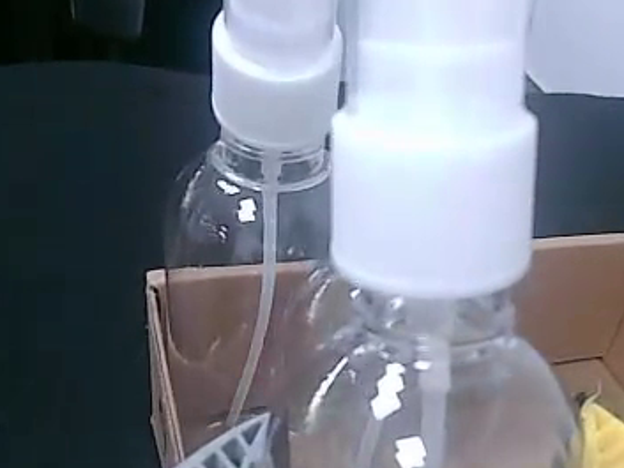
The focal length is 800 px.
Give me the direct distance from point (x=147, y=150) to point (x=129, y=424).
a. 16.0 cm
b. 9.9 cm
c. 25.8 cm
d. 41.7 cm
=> a. 16.0 cm
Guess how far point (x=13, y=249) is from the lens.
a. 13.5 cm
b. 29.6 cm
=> b. 29.6 cm
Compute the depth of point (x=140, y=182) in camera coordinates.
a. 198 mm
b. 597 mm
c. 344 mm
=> c. 344 mm
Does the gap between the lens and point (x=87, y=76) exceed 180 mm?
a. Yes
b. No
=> a. Yes
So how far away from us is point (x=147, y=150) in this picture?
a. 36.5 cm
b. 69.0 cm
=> a. 36.5 cm
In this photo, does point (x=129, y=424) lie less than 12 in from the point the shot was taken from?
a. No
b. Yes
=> b. Yes
